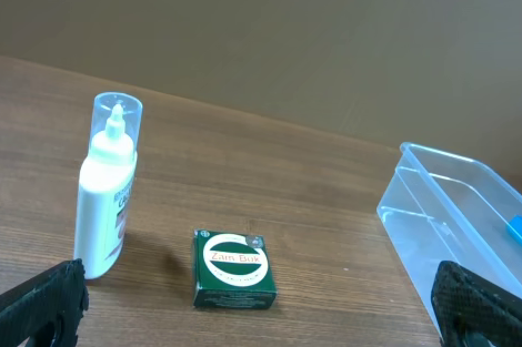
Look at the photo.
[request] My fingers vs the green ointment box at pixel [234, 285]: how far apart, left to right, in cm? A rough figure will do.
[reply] Left: 2 cm
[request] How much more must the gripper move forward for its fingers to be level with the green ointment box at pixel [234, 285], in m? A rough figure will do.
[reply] 0.13 m
